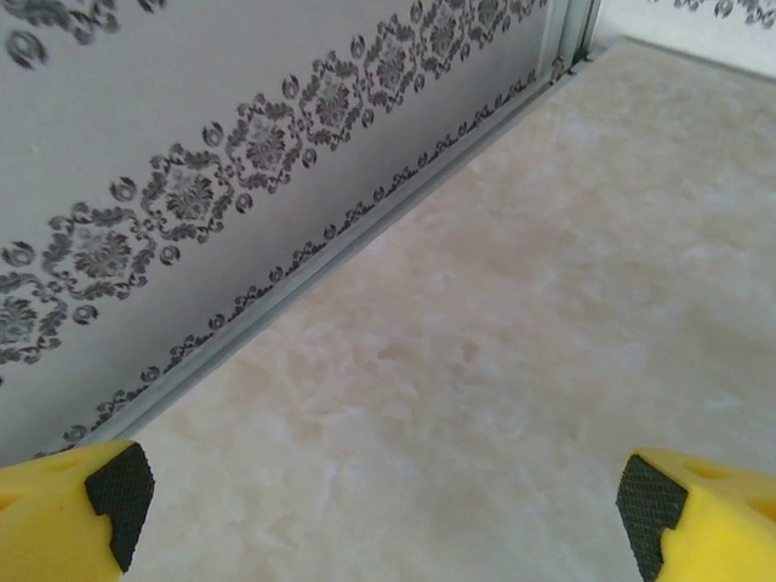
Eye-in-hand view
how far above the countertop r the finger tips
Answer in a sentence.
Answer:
The drop is 0.162 meters.
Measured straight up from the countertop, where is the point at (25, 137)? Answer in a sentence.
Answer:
Its height is 0.144 meters.
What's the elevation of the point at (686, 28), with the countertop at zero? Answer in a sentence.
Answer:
It's 0.021 meters up.
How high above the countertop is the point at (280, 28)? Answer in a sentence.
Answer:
It's 0.131 meters up.
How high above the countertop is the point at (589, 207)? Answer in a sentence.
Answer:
It's 0.000 meters up.
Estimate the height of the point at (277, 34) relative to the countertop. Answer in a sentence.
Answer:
Its height is 0.129 meters.
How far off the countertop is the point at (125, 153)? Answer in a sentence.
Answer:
It's 0.115 meters up.
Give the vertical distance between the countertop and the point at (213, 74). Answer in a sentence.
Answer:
It's 0.127 meters up.
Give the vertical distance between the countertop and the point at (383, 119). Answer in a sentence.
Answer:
It's 0.031 meters up.
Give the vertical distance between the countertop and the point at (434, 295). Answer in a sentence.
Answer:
It's 0.000 meters up.
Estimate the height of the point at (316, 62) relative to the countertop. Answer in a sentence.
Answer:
It's 0.102 meters up.
